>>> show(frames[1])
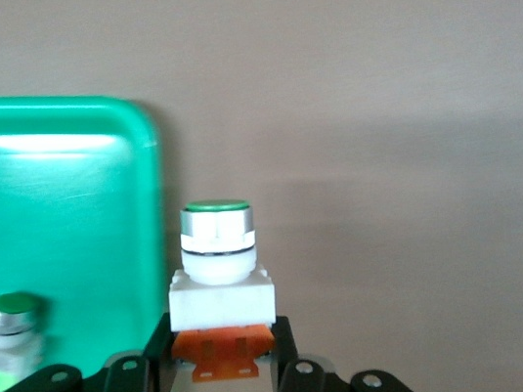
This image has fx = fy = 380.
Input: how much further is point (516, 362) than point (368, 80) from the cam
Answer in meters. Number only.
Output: 0.040
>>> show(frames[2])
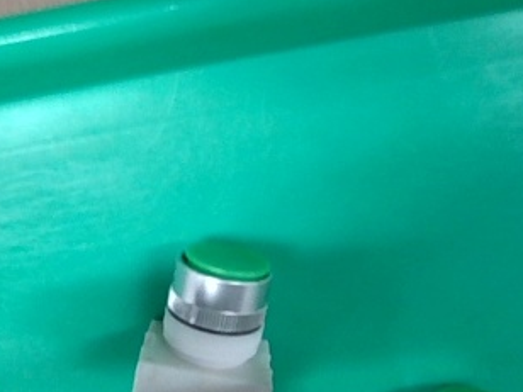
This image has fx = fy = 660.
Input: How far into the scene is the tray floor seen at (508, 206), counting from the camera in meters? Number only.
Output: 0.196
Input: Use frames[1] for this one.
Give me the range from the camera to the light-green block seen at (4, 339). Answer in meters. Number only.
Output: 0.232
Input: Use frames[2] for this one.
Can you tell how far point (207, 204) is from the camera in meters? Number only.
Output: 0.193
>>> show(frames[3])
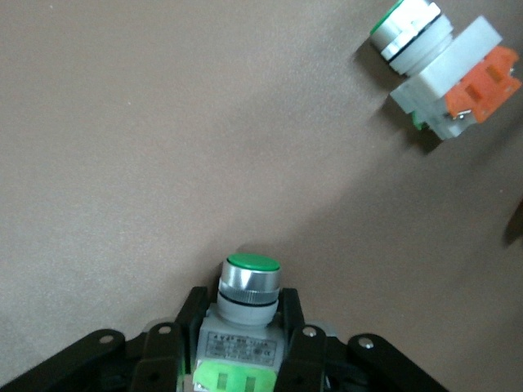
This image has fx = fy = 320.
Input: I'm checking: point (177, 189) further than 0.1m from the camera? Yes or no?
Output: yes
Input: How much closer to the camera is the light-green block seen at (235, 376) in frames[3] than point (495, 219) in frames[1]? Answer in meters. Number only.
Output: 0.134
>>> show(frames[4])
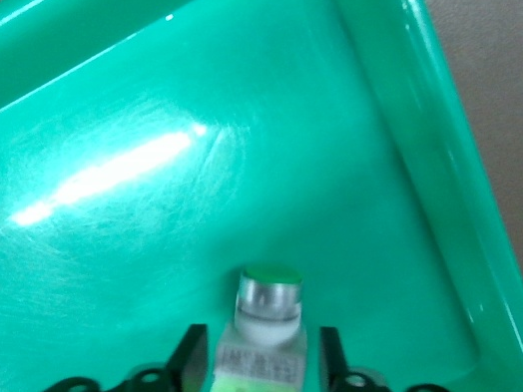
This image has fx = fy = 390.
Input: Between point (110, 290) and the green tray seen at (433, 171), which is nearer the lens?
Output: green tray seen at (433, 171)
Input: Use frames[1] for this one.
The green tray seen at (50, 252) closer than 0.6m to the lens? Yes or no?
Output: yes
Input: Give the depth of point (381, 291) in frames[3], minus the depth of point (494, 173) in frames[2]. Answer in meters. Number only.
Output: -0.031
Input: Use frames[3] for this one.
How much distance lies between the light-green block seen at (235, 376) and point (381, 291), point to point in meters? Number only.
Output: 0.084
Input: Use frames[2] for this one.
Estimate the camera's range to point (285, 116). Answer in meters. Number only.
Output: 0.188
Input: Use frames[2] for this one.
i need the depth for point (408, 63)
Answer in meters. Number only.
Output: 0.186
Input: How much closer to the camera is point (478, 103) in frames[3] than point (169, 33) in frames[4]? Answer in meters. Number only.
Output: 0.025
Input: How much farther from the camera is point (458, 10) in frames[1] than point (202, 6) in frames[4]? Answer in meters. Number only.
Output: 0.085
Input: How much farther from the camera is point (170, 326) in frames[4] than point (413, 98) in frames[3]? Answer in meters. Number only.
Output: 0.040
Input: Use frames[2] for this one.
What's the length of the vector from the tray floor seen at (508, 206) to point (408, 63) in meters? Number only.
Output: 0.052
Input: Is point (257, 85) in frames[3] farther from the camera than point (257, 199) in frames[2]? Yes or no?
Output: no
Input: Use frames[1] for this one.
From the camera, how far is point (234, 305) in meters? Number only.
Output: 0.130
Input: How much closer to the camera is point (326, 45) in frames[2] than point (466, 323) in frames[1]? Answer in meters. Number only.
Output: 0.092
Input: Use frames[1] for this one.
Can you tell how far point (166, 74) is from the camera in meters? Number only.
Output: 0.236
